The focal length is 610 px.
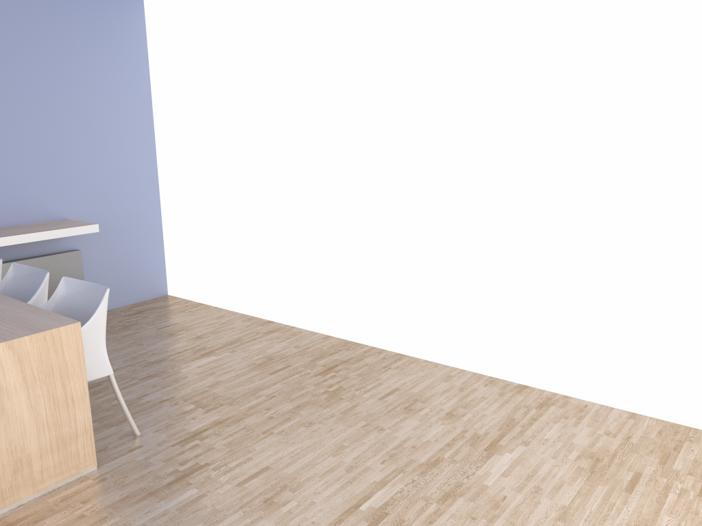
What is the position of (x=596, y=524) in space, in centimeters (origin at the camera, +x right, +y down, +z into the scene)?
(96, 103, 239)

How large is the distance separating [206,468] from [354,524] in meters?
0.80

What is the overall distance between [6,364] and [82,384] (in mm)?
356

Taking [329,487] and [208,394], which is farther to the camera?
[208,394]

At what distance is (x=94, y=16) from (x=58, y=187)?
4.65 feet

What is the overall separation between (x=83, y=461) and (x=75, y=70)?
3.37m

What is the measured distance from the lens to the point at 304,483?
2692mm

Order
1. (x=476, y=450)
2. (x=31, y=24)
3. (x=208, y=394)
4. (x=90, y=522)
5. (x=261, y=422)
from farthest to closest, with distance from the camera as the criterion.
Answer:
1. (x=31, y=24)
2. (x=208, y=394)
3. (x=261, y=422)
4. (x=476, y=450)
5. (x=90, y=522)

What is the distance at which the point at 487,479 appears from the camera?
2.70 m

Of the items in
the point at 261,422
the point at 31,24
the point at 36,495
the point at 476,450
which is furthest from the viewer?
the point at 31,24

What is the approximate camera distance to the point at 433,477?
2724 mm

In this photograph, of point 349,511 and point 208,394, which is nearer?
point 349,511

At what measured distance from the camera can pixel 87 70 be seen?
16.2ft

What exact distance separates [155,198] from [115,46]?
133 centimetres

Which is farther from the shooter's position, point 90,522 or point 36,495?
point 36,495

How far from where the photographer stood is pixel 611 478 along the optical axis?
2692mm

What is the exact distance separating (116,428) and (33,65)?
299 centimetres

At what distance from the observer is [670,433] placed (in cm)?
308

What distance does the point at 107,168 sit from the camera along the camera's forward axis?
5179mm

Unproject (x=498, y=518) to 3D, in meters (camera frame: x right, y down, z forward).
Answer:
(0.59, 1.02, 2.43)

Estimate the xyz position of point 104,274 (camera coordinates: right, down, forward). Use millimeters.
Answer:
(-2139, 104, 5277)

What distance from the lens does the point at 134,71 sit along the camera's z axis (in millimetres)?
5262

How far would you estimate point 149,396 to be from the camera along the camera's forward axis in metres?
3.59
